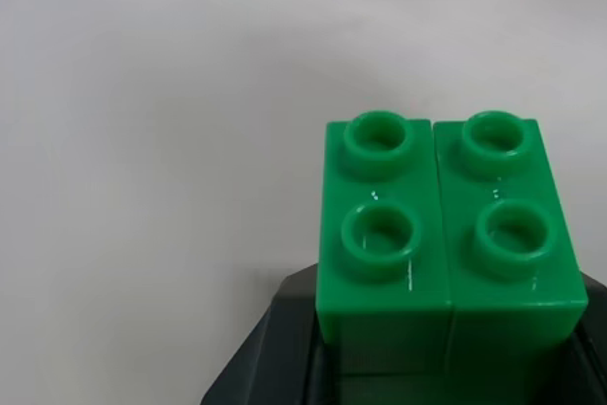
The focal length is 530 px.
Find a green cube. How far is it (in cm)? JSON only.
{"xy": [382, 294], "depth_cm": 6.5}
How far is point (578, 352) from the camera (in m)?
0.069
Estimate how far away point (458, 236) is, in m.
0.070
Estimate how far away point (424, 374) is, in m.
0.077
